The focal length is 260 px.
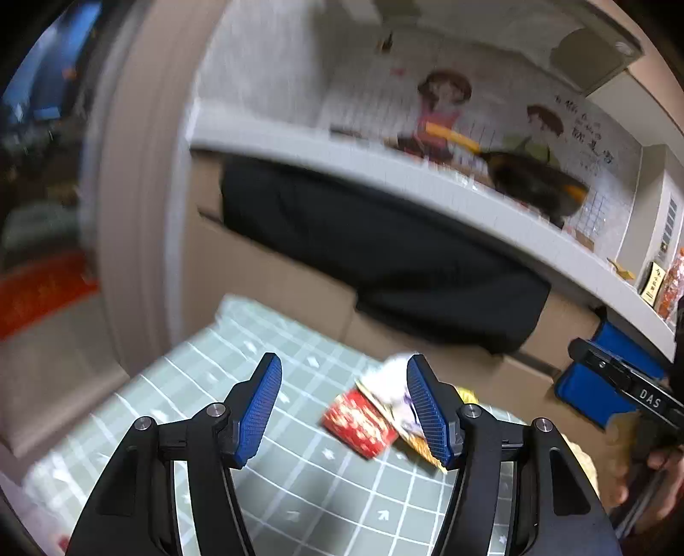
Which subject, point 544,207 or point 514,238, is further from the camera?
point 544,207

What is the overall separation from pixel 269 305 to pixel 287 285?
0.238ft

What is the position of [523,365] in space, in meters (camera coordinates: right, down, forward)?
(0.336, 0.143, 0.392)

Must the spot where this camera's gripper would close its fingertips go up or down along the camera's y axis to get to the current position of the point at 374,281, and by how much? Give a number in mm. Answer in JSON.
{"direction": "up", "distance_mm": 46}

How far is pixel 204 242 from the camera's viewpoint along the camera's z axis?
56.5 cm

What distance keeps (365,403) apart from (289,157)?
0.395 meters

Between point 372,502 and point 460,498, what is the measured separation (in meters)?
0.269

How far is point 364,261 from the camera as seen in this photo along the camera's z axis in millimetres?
415

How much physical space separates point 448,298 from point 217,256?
498mm

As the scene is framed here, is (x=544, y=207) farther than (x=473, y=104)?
No

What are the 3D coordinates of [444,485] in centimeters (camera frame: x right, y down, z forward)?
(13.7, 26.4, 26.2)

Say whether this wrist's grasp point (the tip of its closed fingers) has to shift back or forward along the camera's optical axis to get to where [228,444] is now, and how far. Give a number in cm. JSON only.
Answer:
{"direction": "back", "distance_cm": 6.8}

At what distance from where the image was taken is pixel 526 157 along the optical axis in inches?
16.39

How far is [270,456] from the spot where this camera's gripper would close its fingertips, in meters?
0.214

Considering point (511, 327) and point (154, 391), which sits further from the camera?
point (511, 327)

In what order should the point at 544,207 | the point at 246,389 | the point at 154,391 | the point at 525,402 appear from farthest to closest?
the point at 544,207 → the point at 525,402 → the point at 154,391 → the point at 246,389

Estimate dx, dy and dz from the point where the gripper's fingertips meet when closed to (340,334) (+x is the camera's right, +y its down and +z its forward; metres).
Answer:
(-0.004, 0.053, 0.373)

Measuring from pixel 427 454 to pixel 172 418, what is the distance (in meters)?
0.315

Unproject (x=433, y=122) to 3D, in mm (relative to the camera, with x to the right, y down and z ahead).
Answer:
(326, -595, 769)

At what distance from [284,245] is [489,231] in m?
0.350

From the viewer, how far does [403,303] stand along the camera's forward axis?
420 mm

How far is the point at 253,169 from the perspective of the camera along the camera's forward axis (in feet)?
1.447

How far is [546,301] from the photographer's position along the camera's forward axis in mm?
342

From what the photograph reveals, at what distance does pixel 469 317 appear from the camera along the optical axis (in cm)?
37.2

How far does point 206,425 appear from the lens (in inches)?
2.54

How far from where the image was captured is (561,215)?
0.481m

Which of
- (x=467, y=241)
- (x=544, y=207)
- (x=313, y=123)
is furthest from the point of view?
(x=313, y=123)
